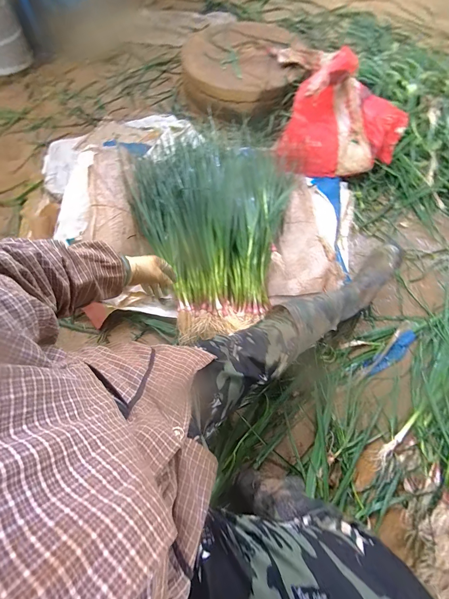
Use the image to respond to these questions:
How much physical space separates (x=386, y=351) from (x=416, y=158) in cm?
71.9

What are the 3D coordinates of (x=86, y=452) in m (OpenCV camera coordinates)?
(-0.093, 0.103, 0.185)

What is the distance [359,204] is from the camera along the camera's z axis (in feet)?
3.344

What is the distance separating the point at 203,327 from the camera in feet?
2.420

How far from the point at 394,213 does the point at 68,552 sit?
122.5cm

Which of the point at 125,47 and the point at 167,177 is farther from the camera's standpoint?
the point at 125,47

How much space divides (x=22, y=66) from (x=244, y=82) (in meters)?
1.109

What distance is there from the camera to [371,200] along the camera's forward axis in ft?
3.393

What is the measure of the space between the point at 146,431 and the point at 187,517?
105 mm

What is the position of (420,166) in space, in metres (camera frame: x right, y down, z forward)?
(0.714, -0.484, 1.000)

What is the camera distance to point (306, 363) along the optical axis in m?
0.799

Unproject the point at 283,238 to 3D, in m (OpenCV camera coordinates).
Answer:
(0.195, -0.200, 0.900)

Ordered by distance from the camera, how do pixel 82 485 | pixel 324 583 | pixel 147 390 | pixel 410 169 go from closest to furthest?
pixel 82 485
pixel 324 583
pixel 147 390
pixel 410 169

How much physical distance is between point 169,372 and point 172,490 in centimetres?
17.2

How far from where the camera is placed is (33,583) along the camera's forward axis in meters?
0.119

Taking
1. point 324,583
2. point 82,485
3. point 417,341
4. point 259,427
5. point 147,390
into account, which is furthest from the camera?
point 417,341

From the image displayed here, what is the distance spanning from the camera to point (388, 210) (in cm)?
102.9

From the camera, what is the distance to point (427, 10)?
5.022 ft

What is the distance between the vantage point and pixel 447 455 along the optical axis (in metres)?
0.709

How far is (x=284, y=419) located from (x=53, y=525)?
68.4 centimetres

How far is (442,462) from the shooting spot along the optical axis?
707 millimetres

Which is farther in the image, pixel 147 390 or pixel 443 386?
pixel 443 386

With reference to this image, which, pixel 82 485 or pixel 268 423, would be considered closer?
pixel 82 485
